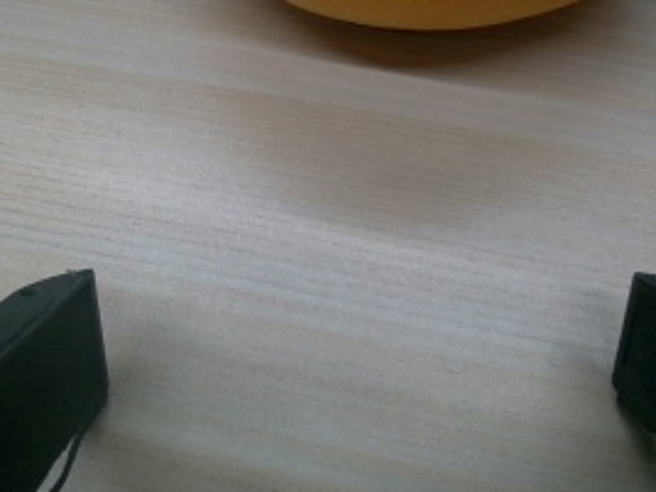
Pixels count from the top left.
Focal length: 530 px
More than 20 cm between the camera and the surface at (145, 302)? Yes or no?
No.
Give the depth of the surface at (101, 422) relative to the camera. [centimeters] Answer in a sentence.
The surface at (101, 422) sits 9.3 cm from the camera.
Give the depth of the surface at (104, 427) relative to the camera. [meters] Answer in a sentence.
From the lens, the surface at (104, 427) is about 0.093 m away.
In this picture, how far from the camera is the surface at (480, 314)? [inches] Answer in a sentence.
The surface at (480, 314) appears at a camera distance of 4.2 in.
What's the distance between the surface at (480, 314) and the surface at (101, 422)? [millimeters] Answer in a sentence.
Measured in 3D, the distance from the surface at (480, 314) to the surface at (101, 422) is 74 mm.
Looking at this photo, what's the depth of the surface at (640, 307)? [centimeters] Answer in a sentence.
The z-distance from the camera to the surface at (640, 307) is 8.4 cm.
